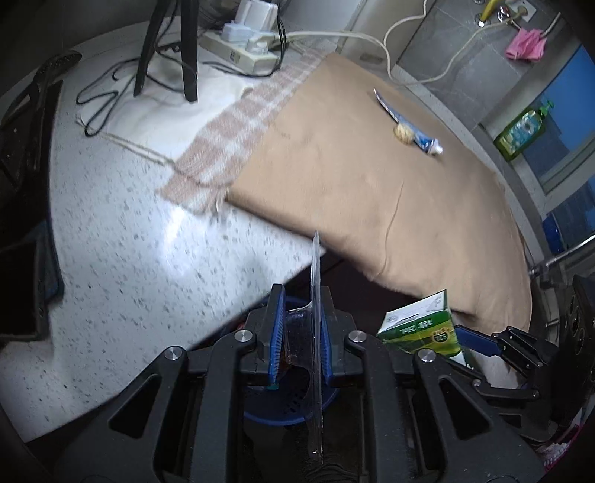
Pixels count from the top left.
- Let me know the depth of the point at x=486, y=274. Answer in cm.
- roughly 24.4 centimeters
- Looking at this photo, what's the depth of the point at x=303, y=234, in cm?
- roughly 18.1 centimeters
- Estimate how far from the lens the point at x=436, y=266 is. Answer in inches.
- roughly 8.4 inches
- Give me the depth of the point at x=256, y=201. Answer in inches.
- roughly 6.7 inches
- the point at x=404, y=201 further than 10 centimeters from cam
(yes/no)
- yes
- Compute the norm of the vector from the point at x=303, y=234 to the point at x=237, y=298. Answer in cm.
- roughly 7.2 centimeters
